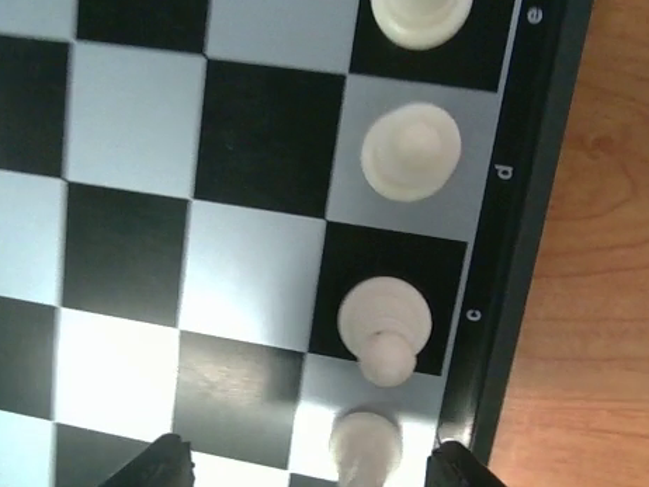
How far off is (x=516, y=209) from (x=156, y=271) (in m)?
0.083

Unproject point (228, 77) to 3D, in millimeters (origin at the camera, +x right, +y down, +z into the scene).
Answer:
(-21, -36, 123)

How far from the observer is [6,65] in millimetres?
128

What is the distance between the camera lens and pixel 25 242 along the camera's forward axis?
0.437 feet

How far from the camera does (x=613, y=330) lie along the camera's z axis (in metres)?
0.137

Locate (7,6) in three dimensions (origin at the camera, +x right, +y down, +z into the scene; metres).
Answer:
(-0.073, -0.055, 0.127)

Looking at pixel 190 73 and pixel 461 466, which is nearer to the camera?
pixel 461 466

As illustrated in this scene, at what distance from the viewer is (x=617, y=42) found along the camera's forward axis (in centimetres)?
13.0

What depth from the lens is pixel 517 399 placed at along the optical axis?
0.142 metres

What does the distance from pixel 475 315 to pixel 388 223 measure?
0.093 feet

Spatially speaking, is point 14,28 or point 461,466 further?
point 14,28

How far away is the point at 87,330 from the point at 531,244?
0.352 feet

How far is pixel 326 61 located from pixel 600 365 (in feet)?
0.329

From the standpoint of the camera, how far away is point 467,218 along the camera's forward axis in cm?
12.1

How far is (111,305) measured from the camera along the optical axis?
13.3cm

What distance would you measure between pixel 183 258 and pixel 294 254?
0.027 metres

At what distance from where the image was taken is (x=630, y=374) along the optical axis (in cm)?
13.8

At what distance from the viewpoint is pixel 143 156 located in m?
0.127

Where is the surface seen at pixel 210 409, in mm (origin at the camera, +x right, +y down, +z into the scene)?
(-28, 41, 134)
